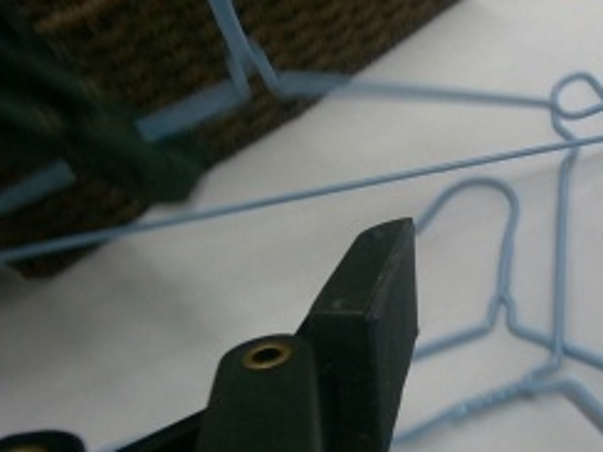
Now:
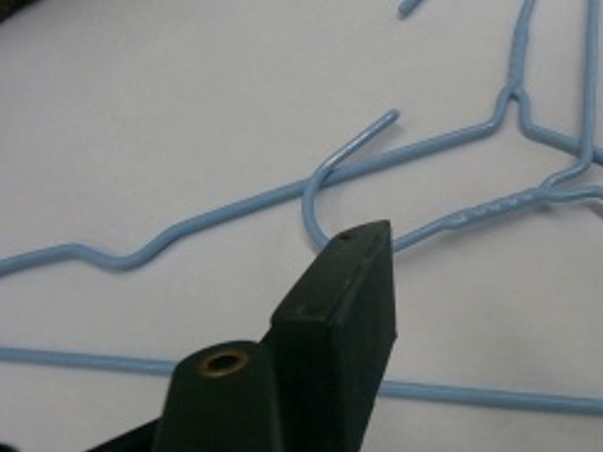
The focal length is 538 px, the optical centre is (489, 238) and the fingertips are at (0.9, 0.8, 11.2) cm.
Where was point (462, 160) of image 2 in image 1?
[463, 357]
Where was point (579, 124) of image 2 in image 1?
[552, 322]
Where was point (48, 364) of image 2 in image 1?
out of view
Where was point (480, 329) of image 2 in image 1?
out of view
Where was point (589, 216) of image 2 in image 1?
[562, 401]
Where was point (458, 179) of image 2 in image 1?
[461, 373]
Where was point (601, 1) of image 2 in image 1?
[567, 216]
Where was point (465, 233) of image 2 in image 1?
[468, 420]
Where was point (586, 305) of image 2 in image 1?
out of view
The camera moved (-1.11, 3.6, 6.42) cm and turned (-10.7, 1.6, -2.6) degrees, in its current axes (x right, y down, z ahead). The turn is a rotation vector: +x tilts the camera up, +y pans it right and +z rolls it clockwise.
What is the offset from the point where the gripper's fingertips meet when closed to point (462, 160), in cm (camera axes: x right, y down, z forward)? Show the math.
Same point in image 1: (463, 357)
Lens distortion: small
Corrected for the turn = (463, 357) rotated by (10.7, -1.6, 2.6) degrees = (446, 253)
Parallax in y = 253 − 160 = 93 px
Pixels from centre = 253 − 238 = 15 px
Depth = (focal length × move down − pixels from centre × move ahead) / parallax = (538 × 3.6 − 15 × 6.42) / 93 = (1936.8 − 96.3) / 93 = 1840.5 / 93 = 19.8 cm
Right of the camera = (x − centre x) × depth / focal length = (462 − 489) × 19.8 / 538 = -1.0 cm
Down from the camera = (y − centre y) × depth / focal length = (160 − 238) × 19.8 / 538 = -2.9 cm
From the fingertips = (right, down, depth) − fingertips = (-1.0, -2.9, 19.8) − (0.9, 0.8, 11.2) = (-1.9, -3.7, 8.6) cm
Between the fingers? no
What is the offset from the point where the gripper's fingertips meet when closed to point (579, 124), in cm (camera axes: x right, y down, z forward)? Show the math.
Same point in image 1: (552, 322)
Lens distortion: small
Corrected for the turn = (552, 322) rotated by (10.7, -1.6, 2.6) degrees = (535, 223)
Parallax in y = 223 − 124 = 99 px
Pixels from centre = 223 − 238 = -15 px
Depth = (focal length × move down − pixels from centre × move ahead) / parallax = (538 × 3.6 − (-15) × 6.42) / 99 = (1936.8 − (-96.3)) / 99 = 2033.1 / 99 = 20.5 cm
Right of the camera = (x − centre x) × depth / focal length = (579 − 489) × 20.5 / 538 = 3.4 cm
Down from the camera = (y − centre y) × depth / focal length = (124 − 238) × 20.5 / 538 = -4.3 cm
From the fingertips = (right, down, depth) − fingertips = (3.4, -4.3, 20.5) − (0.9, 0.8, 11.2) = (2.5, -5.1, 9.3) cm
Between the fingers? no
